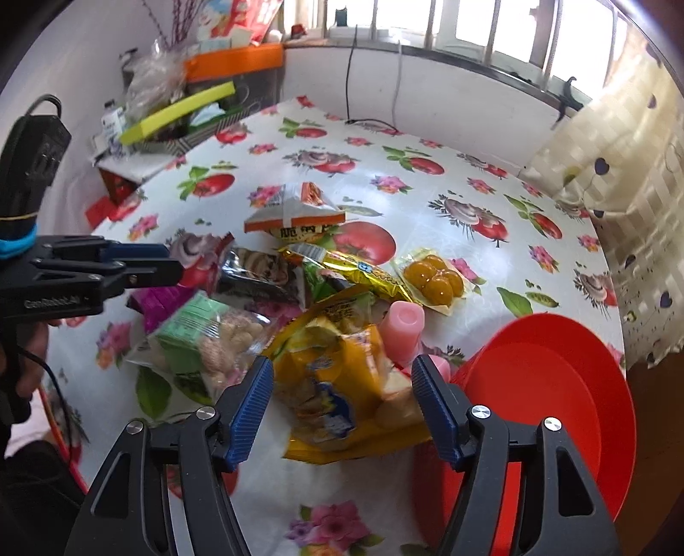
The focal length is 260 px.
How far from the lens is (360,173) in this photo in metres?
0.362

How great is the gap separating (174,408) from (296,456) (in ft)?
0.335

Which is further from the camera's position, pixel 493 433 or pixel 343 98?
pixel 343 98

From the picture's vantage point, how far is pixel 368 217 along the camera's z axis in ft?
0.972

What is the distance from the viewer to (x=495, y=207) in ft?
1.142

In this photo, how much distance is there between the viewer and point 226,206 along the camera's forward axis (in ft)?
0.983

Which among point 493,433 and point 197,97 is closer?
point 493,433

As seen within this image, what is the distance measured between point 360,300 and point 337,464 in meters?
0.109

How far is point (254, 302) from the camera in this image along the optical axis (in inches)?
8.56

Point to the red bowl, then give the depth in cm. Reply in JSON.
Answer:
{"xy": [556, 385], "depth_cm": 17.0}

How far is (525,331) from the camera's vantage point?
0.171 m

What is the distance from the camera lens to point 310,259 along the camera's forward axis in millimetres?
207

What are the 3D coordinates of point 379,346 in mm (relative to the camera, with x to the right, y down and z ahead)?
(19, 28, 130)

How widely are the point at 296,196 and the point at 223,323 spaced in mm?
123

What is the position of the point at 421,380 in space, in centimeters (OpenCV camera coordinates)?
(3.3, 3.7, 10.1)

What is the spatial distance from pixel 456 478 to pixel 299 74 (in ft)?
2.889

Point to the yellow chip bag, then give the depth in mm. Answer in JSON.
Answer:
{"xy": [338, 385], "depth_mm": 117}

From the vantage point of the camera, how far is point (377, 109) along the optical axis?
55.4cm

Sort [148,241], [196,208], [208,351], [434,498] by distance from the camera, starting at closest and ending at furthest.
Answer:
[434,498], [208,351], [148,241], [196,208]
